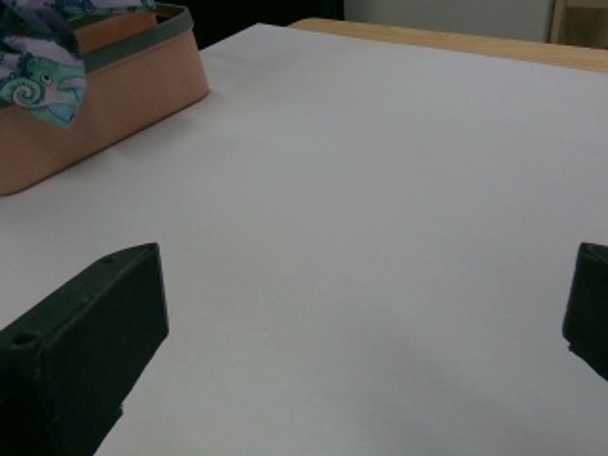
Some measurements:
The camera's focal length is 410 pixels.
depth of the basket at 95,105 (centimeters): 40
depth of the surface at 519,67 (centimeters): 37
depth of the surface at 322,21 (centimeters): 67
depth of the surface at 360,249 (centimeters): 25
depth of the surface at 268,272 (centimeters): 25
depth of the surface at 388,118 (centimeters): 36
